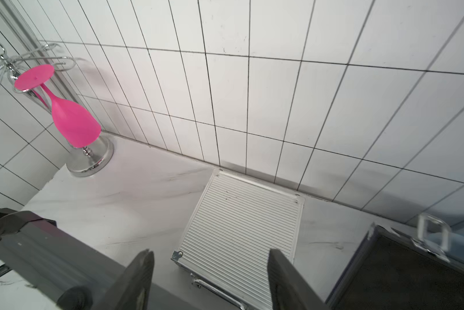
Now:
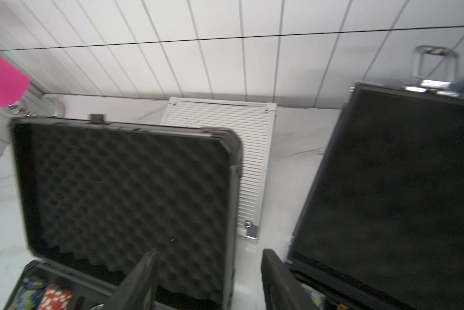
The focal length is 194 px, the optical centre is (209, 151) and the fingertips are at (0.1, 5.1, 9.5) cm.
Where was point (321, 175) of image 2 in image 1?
[343, 282]
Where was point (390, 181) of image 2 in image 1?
[400, 304]
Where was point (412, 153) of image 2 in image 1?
[417, 289]
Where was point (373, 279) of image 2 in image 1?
out of view
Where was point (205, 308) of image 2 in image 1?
out of view
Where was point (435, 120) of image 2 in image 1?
[433, 271]
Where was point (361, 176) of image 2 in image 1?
[376, 294]
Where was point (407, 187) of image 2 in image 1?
out of view
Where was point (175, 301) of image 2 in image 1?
out of view
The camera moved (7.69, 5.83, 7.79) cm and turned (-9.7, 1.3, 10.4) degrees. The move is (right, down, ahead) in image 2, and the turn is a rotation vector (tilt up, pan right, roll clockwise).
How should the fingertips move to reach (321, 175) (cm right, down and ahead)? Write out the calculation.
In image 1: (343, 282)
Lens distortion: small, but non-square pixels can throw off triangulation
Estimated depth ≈ 20.4 cm
Right of the camera = (x - centre x) * depth / focal length = (321 - 209) * 20.4 / 194 = 11.8 cm
Down from the camera = (y - centre y) * depth / focal length = (175 - 151) * 20.4 / 194 = 2.5 cm
From the fingertips = (right, down, depth) - fingertips = (11.8, 2.5, 20.4) - (0.1, 5.1, 9.5) = (11.7, -2.6, 10.9) cm
Would the fingertips close on that exact spot? no
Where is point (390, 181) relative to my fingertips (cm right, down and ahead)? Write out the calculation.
In image 1: (400, 304)
Lens distortion: small, but non-square pixels can throw off triangulation
Estimated depth ≈ 17.2 cm
Right of the camera ≈ 16.2 cm
Down from the camera ≈ 2.5 cm
From the fingertips = (right, down, depth) - fingertips = (16.2, 2.5, 17.2) - (0.1, 5.1, 9.5) = (16.1, -2.6, 7.7) cm
Would the fingertips close on that exact spot? no
